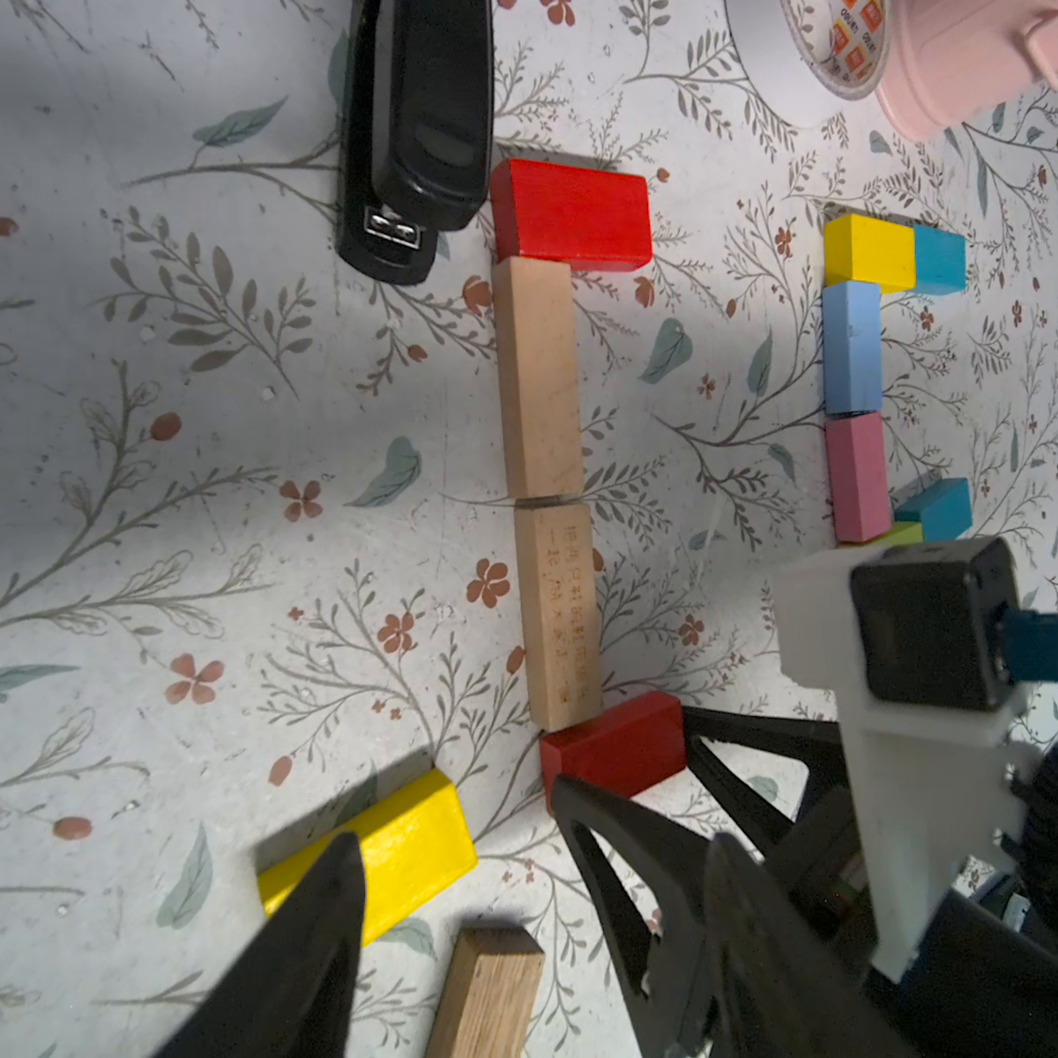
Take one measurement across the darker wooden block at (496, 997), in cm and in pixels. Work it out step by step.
True size: about 3.3 cm
Edge pixels: (444, 983), (534, 1008)
Apparent size = sqrt((534 - 444)^2 + (1008 - 983)^2) = 93 px
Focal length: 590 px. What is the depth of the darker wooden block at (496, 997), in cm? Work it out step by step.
Distance from the camera = focal length * true size / apparent size = 590 * 3.3 / 93 = 20.9 cm
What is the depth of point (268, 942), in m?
0.07
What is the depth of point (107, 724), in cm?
15.2
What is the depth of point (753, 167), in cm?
27.4
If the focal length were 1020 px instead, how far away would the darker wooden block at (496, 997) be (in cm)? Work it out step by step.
Distance from the camera = focal length * true size / apparent size = 1020 * 3.3 / 93 = 36.2 cm
